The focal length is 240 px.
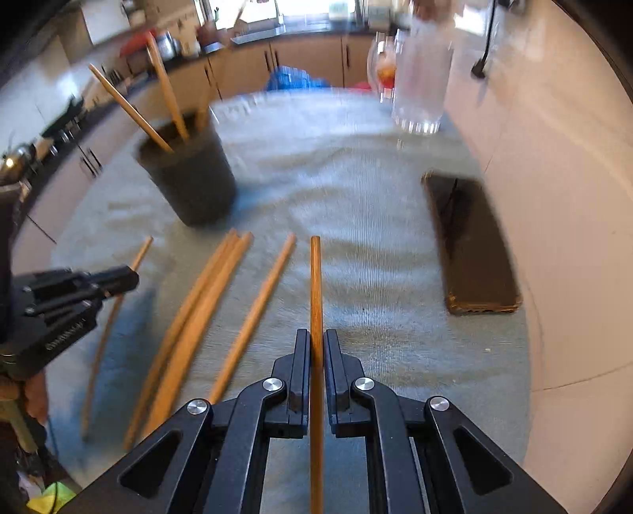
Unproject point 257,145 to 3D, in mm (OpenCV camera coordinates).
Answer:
(-75, -176, 295)

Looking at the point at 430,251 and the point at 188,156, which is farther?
the point at 430,251

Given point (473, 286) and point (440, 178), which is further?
point (440, 178)

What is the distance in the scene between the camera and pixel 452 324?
165mm

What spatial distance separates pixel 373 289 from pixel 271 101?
0.407m

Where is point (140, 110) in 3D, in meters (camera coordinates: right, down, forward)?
(-0.954, -0.910, 0.862)

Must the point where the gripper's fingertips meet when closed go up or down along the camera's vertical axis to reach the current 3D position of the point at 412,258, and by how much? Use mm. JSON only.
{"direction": "up", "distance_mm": 49}

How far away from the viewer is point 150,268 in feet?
0.708

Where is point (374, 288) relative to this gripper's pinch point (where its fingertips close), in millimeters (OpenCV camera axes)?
(47, -24, 57)

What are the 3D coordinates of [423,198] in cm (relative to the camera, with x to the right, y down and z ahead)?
(11.6, -7.8, 22.6)

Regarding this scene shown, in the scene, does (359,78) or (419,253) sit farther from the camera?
(359,78)

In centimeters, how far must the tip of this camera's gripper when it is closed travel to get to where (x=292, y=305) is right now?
6.0

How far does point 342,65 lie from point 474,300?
1.316 meters

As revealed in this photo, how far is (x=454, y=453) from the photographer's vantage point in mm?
42

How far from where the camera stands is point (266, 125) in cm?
32.1

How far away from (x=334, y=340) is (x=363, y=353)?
0.068 meters

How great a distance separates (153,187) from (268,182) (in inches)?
7.40

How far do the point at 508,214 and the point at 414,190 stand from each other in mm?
277

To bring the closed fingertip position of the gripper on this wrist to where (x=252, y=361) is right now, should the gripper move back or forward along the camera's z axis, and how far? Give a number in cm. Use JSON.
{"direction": "forward", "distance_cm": 3.8}

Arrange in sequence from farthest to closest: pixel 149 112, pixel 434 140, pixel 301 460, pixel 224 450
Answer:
pixel 149 112 > pixel 434 140 > pixel 301 460 > pixel 224 450

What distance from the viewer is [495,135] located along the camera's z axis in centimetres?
32.7

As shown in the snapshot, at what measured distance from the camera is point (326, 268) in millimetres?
198

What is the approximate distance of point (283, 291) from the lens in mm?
192

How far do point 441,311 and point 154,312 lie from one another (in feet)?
0.824

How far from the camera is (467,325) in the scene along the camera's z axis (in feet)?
0.532

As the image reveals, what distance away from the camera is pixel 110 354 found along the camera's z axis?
174mm

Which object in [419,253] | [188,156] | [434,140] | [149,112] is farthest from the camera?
[149,112]
